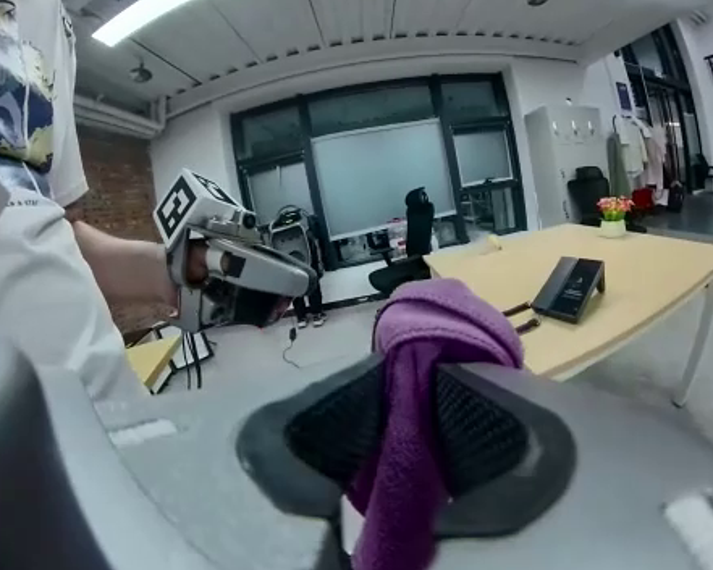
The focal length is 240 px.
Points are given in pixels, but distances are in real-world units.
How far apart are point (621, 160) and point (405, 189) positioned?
2.823m

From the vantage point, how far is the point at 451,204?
8.723ft

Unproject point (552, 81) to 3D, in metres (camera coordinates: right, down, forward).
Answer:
(2.284, -2.433, 1.720)

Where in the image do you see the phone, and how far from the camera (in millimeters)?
(571, 288), 418 millimeters

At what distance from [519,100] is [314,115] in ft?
8.019

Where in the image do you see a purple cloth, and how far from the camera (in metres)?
[416,433], 0.100 metres

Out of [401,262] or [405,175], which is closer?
[401,262]

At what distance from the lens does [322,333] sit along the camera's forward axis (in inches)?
91.03

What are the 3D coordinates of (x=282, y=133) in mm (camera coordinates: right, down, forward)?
(-952, -1743, 2580)

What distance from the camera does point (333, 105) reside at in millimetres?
2442

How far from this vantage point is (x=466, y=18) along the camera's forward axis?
1.368 meters

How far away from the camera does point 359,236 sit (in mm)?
2865

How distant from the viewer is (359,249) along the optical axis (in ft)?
9.589

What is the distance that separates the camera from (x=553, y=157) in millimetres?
1699

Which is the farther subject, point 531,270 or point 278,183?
point 278,183

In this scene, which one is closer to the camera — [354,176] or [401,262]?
[401,262]

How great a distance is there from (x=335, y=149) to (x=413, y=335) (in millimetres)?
2941

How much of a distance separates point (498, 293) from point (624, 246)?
0.631 meters

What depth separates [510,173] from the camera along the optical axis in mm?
2465
